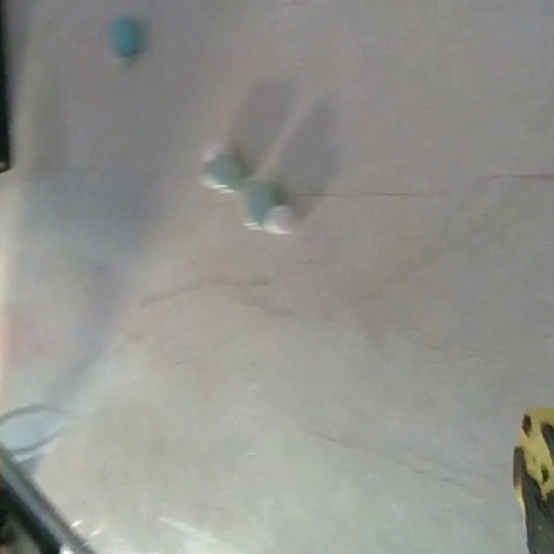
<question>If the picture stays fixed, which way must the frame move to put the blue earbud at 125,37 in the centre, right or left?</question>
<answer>Left.</answer>
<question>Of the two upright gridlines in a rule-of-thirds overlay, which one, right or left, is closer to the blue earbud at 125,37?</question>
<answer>Left.</answer>
